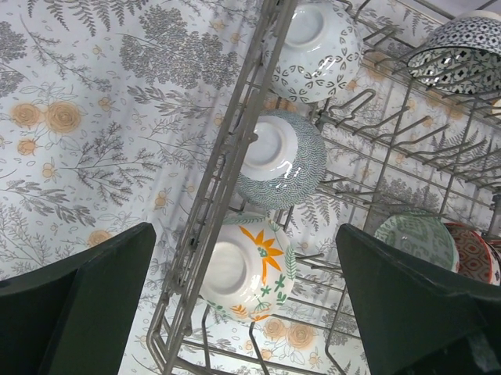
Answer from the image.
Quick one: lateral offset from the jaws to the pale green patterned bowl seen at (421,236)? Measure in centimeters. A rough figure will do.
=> Right 21 cm.
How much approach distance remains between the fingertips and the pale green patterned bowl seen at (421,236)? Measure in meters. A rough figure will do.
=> Around 0.12 m.
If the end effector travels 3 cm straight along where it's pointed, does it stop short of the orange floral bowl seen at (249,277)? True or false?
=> True.
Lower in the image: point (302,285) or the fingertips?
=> Point (302,285).
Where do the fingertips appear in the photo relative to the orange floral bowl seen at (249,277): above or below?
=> Above.
